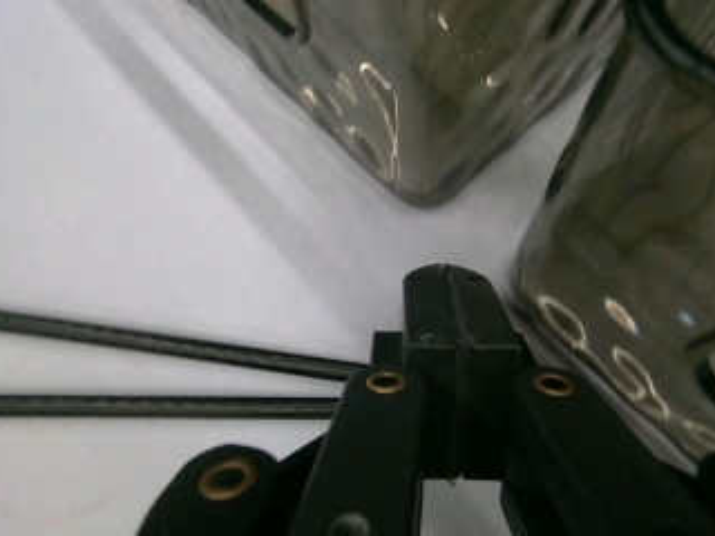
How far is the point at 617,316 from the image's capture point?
82 millimetres

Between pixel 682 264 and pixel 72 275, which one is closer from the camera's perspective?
pixel 682 264

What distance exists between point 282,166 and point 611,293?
8.7 cm

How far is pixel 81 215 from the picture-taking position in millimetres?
132

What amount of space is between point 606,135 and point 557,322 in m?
0.05

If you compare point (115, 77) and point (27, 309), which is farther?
point (115, 77)

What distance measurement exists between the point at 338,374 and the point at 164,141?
0.268 feet

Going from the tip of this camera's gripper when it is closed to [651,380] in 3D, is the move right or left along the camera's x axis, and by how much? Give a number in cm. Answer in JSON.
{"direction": "right", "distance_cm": 3.8}

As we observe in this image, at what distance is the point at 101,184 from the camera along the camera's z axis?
135mm

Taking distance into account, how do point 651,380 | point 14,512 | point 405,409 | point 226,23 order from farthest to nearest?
point 226,23 → point 14,512 → point 651,380 → point 405,409

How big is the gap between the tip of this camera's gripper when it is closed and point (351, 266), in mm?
21

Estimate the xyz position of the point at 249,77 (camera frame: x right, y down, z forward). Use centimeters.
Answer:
(-3.1, -5.5, 14.3)

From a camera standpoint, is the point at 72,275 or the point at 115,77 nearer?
the point at 72,275

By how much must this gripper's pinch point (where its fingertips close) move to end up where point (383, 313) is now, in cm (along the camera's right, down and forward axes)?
(-1.1, 0.4, 0.2)

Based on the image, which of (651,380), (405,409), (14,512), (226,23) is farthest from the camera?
(226,23)

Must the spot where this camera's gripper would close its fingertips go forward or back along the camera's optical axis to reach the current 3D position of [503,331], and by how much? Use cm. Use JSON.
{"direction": "back", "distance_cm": 4.0}

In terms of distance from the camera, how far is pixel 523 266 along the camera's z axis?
9.9cm

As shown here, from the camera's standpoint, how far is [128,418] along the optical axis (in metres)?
0.11

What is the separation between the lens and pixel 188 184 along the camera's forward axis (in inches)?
5.20

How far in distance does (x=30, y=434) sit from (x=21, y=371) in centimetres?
1.5

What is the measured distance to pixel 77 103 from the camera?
5.77 inches

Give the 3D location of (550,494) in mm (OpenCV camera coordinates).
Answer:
(21, 25, 51)

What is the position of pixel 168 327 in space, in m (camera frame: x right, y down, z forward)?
(-0.044, 0.014, 0.118)

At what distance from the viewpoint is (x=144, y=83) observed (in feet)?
0.48

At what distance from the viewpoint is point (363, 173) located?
127mm

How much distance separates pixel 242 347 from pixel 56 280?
0.171ft
